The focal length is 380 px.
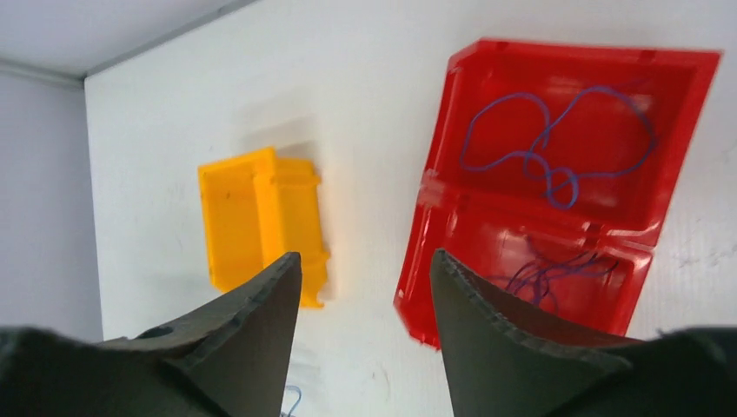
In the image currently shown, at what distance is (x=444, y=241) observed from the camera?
0.371 meters

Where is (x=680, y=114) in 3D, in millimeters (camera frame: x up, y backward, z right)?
(59, -224, 188)

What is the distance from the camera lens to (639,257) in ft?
0.764

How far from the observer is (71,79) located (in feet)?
2.385

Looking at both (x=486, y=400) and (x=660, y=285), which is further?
(x=660, y=285)

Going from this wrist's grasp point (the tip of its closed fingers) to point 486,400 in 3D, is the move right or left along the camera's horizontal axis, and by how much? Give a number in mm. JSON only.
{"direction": "right", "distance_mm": 26}

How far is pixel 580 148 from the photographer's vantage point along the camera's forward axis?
31.4 centimetres

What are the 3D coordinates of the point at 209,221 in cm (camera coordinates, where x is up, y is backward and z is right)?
(-1.2, -43.6, -18.5)

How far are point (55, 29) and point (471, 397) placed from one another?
2.474 ft

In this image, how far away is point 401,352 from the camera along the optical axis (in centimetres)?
41.0

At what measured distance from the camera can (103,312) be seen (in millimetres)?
710

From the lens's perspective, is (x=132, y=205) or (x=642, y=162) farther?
(x=132, y=205)

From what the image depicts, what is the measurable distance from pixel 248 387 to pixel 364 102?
373 millimetres

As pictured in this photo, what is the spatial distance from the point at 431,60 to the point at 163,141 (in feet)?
1.483

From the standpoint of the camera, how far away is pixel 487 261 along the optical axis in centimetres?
35.6

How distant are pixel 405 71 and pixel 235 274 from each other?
30.7cm

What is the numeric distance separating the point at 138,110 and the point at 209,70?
0.611 feet

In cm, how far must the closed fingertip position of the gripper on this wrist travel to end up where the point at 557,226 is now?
17.0

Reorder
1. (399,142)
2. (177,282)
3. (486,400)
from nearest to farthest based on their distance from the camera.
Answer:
(486,400), (399,142), (177,282)

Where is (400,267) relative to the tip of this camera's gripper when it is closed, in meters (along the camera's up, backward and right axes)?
(-0.042, -0.256, 0.035)

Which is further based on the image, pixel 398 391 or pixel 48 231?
pixel 48 231

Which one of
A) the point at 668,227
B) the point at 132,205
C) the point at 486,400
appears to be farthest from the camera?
the point at 132,205

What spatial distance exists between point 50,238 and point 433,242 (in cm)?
73.2

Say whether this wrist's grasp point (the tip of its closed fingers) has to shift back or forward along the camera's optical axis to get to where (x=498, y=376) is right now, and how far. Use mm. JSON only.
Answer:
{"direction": "back", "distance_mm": 79}

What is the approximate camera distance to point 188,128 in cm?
56.7

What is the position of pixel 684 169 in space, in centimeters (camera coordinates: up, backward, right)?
(3.2, -28.4, 24.1)

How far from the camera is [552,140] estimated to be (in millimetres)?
324
